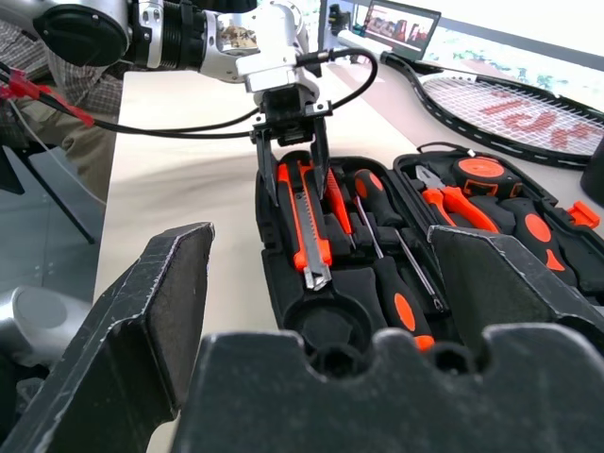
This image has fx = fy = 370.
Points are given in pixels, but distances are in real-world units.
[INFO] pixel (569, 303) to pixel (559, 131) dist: 60.9 cm
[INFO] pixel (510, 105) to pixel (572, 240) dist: 38.7 cm
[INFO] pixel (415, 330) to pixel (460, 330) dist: 16.4 cm
